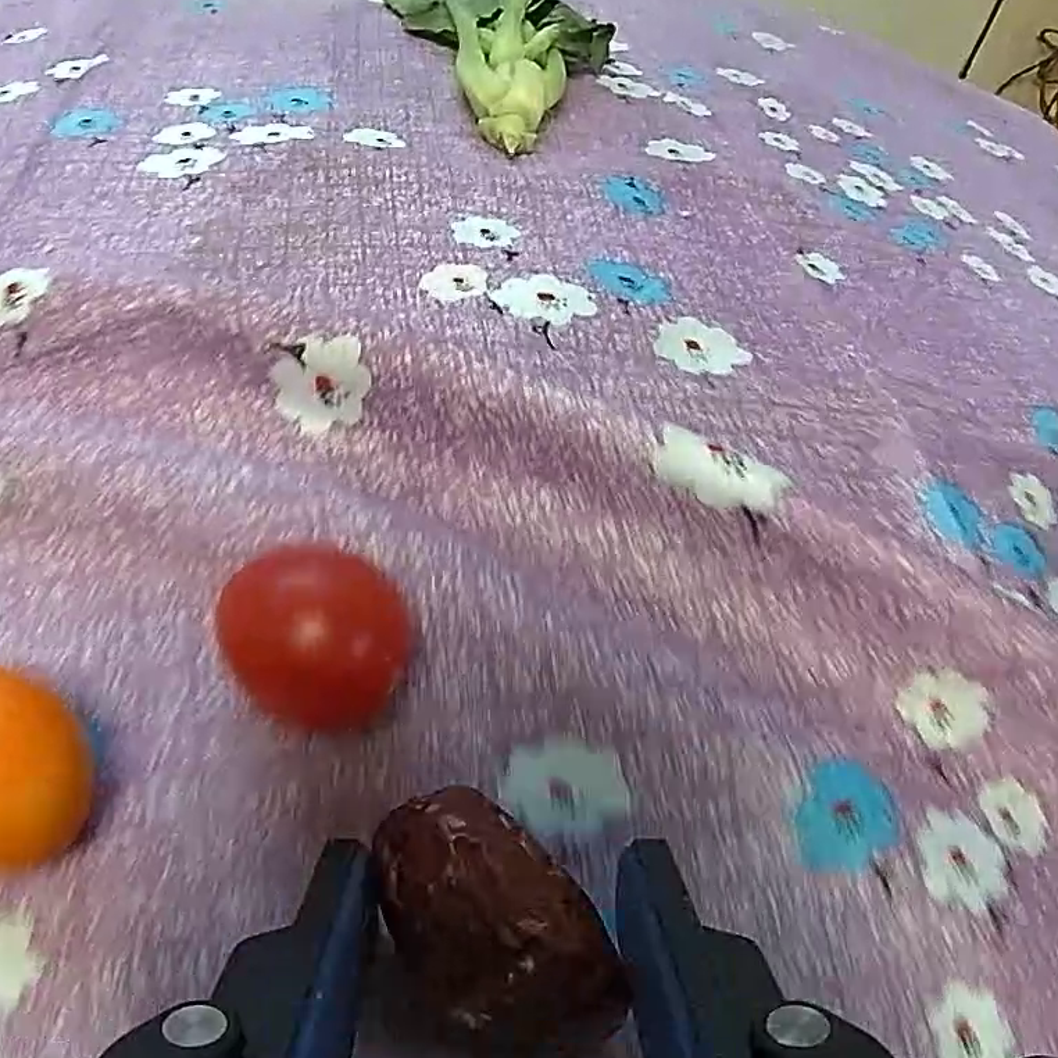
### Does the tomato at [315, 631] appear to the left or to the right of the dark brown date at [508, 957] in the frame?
Left.

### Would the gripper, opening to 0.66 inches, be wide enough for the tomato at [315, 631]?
No.

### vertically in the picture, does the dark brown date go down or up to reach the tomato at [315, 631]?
Up.

